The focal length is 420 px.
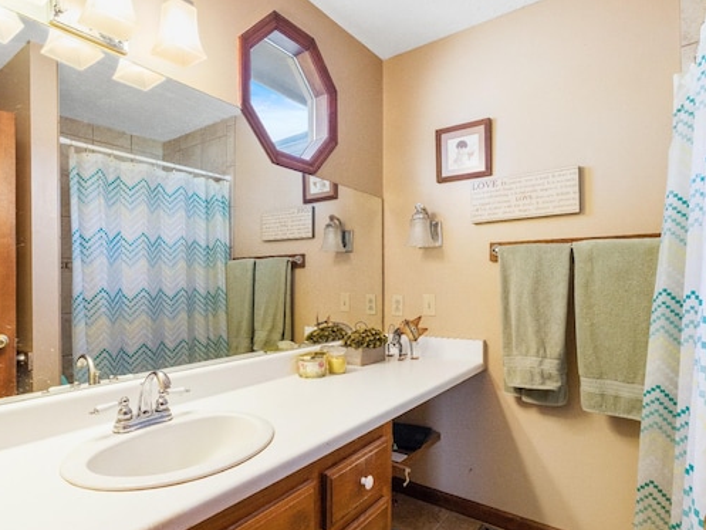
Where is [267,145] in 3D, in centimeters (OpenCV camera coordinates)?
(-33, -46, 162)

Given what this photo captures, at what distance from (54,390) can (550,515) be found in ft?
6.25

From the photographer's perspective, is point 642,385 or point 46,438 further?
point 642,385

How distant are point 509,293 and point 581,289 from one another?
0.85 ft

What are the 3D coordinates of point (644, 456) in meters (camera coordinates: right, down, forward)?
(0.86, 0.57, 1.30)

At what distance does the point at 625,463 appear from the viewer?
164cm

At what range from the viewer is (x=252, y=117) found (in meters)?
1.55

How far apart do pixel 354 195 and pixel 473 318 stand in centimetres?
81

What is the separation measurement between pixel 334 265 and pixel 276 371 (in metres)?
0.59

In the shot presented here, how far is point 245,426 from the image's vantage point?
3.43 feet

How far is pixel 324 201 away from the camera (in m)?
1.91

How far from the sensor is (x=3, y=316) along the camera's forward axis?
90cm

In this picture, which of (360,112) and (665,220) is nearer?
(665,220)

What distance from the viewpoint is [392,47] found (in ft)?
7.11

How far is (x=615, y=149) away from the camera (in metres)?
1.70

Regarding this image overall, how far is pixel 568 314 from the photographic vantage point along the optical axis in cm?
173

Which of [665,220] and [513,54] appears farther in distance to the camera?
[513,54]

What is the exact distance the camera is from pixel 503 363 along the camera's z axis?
1810 mm

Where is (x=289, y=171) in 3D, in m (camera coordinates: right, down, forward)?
(-0.27, -0.39, 1.74)

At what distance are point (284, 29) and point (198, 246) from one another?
3.18ft

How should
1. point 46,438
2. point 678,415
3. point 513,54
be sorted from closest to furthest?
point 46,438, point 678,415, point 513,54

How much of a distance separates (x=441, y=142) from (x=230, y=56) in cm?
104

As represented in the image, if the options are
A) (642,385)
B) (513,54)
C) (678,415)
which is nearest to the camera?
(678,415)
